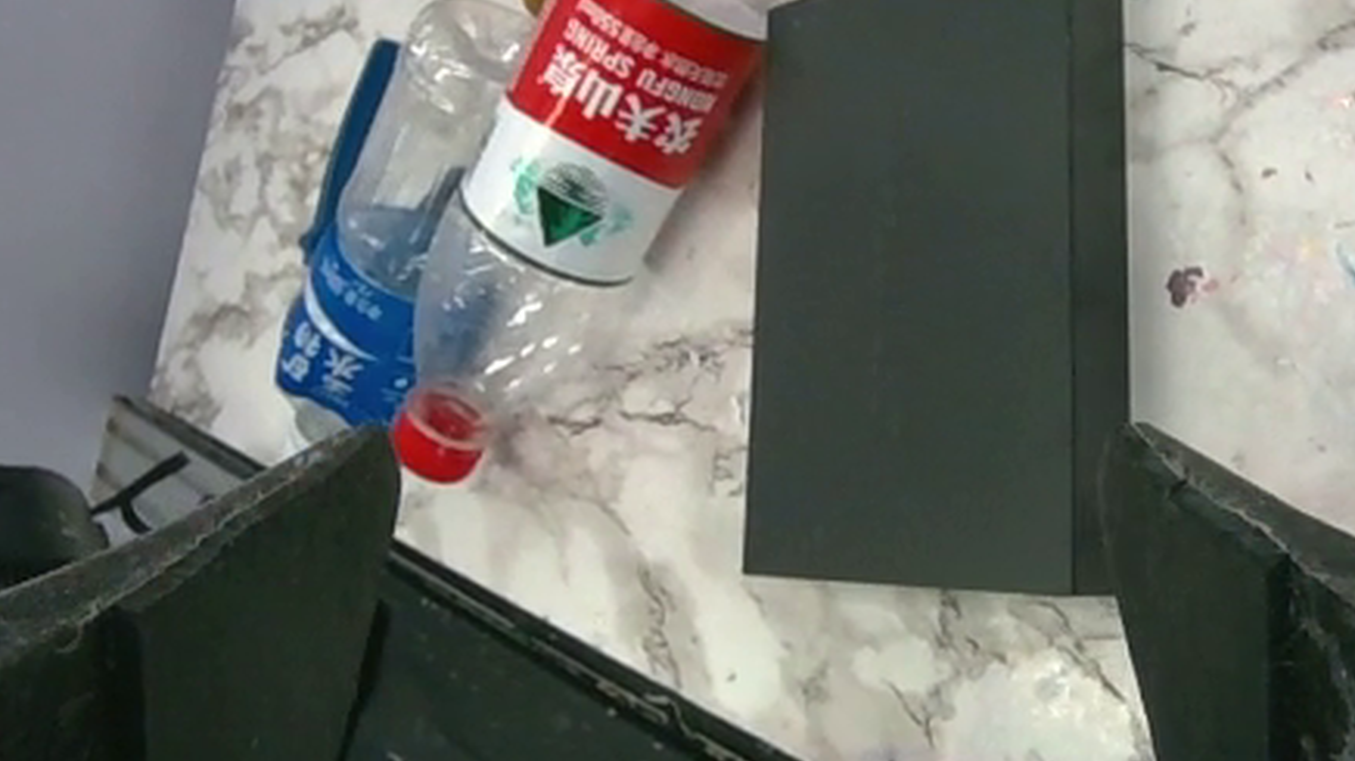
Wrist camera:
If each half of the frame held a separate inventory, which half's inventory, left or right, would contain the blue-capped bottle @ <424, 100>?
left
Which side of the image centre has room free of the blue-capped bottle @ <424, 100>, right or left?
right
